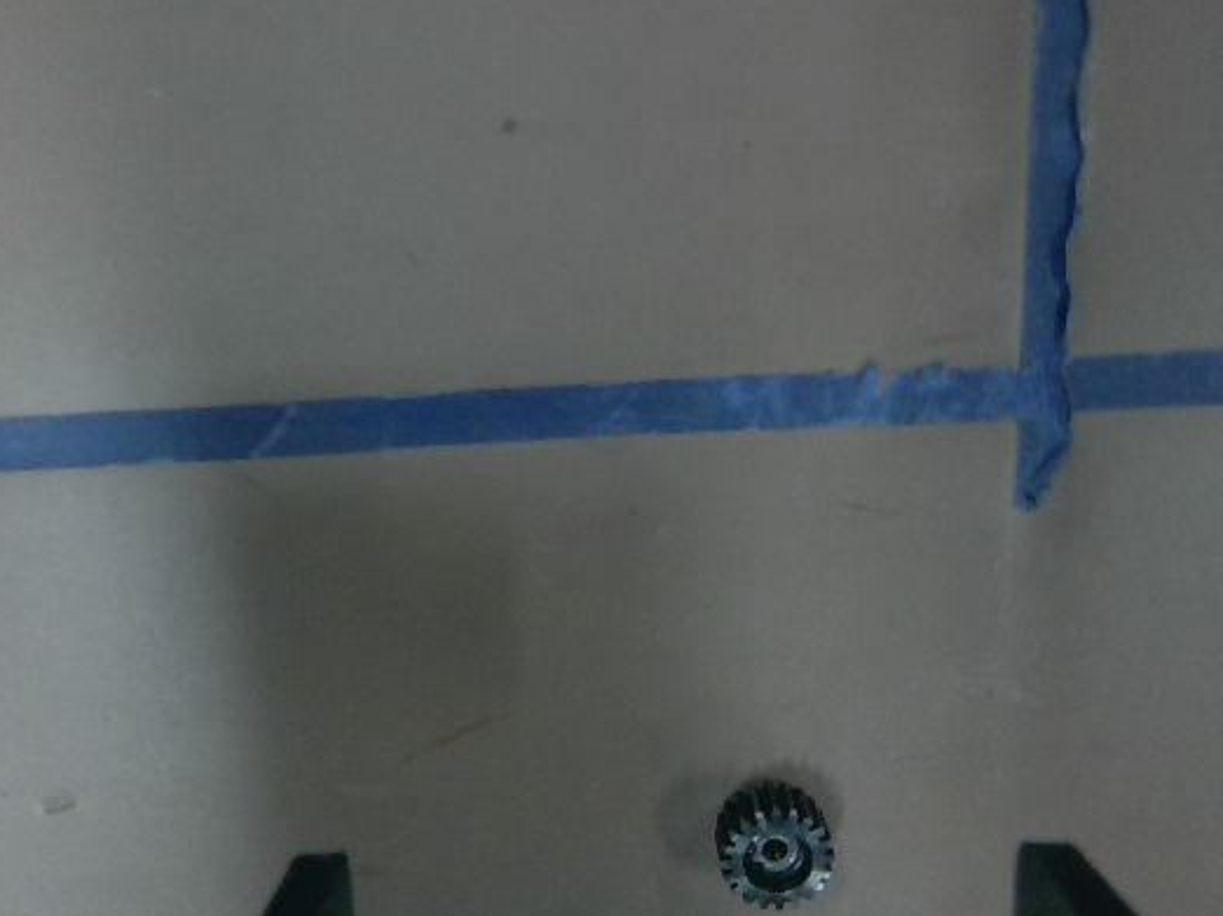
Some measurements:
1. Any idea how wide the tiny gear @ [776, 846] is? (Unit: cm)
The tiny gear @ [776, 846]: about 2.1cm.
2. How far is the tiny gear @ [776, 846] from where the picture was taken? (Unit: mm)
Roughly 210mm.
